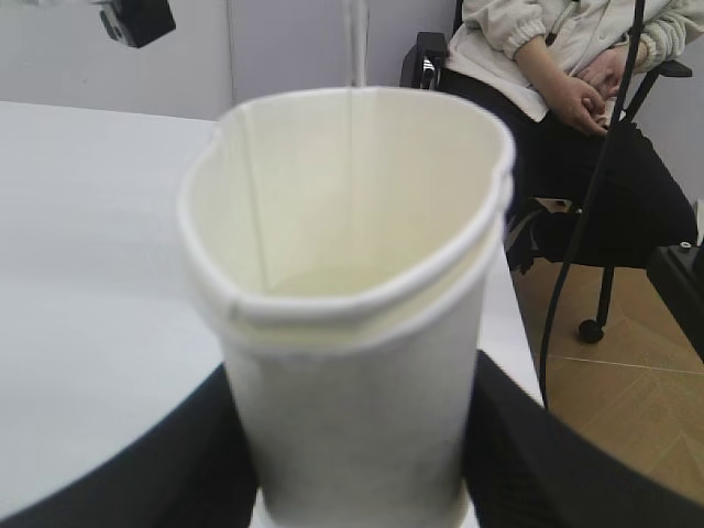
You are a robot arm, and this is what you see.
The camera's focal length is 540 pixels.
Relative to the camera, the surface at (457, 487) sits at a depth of 107 mm.
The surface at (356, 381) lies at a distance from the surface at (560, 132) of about 1170 mm.
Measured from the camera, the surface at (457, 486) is 107 mm away.
